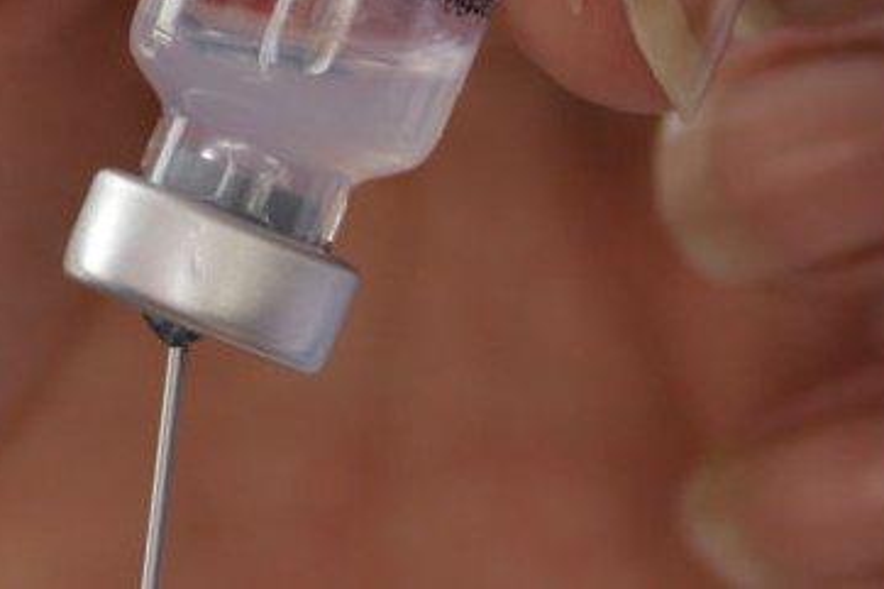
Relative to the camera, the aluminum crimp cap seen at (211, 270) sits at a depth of 15.2 centimetres.
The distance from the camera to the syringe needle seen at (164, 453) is 16.0 centimetres.
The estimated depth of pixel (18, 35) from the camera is 19.0 centimetres.
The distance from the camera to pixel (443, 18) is 15.4 centimetres.
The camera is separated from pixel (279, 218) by 15.6 centimetres.
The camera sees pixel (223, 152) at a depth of 15.7 centimetres.
